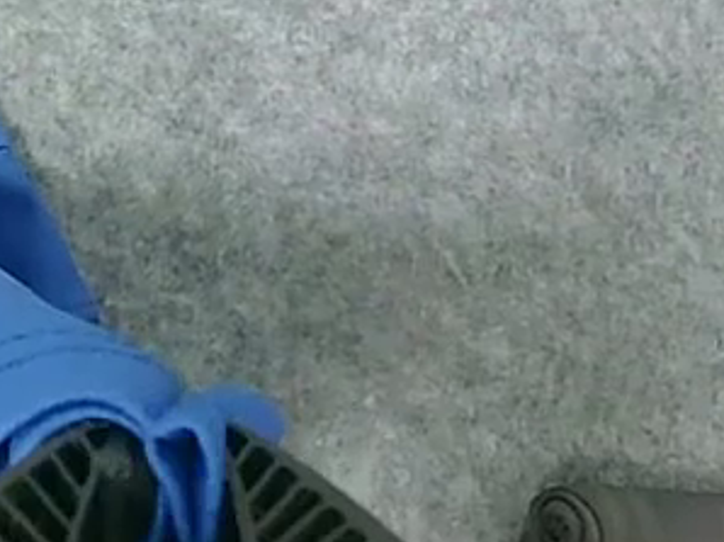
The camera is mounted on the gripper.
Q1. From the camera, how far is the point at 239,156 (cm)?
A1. Around 33.7 cm

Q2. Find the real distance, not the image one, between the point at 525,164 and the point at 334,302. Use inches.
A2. Around 3.1 in

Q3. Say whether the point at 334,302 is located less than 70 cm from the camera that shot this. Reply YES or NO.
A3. YES

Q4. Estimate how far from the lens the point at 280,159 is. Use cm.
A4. Around 34.0 cm

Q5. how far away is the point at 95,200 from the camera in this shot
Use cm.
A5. Around 32.2 cm

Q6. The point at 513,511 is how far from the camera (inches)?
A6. Around 13.6 in

